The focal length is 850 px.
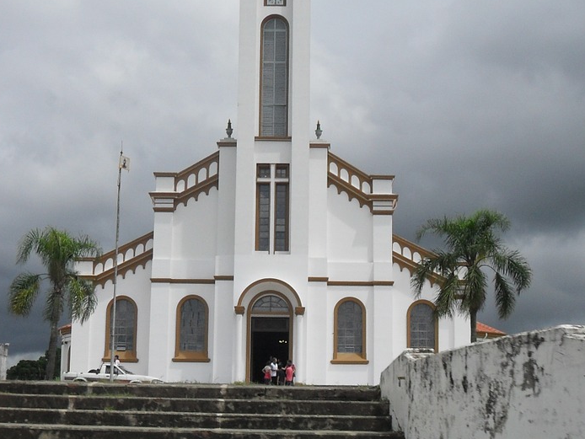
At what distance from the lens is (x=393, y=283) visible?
27237 mm

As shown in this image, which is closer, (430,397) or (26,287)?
(430,397)

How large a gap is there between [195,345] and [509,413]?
65.8ft

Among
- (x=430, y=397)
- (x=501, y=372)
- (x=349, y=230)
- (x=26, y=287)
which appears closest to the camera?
(x=501, y=372)

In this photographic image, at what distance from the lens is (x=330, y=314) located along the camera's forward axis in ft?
88.2

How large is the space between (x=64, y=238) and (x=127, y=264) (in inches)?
153

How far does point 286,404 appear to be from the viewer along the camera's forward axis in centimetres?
1040

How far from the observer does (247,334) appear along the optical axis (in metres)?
26.2

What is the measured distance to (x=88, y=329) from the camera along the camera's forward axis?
87.8 feet

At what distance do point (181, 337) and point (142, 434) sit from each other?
58.9 ft

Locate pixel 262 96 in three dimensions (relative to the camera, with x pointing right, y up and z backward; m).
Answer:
(-1.00, 4.05, -28.16)

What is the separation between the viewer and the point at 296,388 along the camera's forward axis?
11201 mm

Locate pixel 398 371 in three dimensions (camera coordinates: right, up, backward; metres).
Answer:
(1.23, -1.77, -10.06)

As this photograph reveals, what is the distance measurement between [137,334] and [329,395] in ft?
55.3

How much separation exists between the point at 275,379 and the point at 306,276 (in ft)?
11.9

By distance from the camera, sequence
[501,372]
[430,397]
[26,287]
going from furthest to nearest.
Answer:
[26,287] → [430,397] → [501,372]

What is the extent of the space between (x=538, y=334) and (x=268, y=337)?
65.5 feet

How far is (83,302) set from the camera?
968 inches

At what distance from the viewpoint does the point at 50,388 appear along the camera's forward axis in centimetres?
1045

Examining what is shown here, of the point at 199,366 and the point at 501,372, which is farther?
the point at 199,366

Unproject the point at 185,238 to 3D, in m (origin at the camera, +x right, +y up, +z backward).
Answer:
(-3.46, -0.63, -27.57)

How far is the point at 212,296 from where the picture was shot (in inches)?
1057
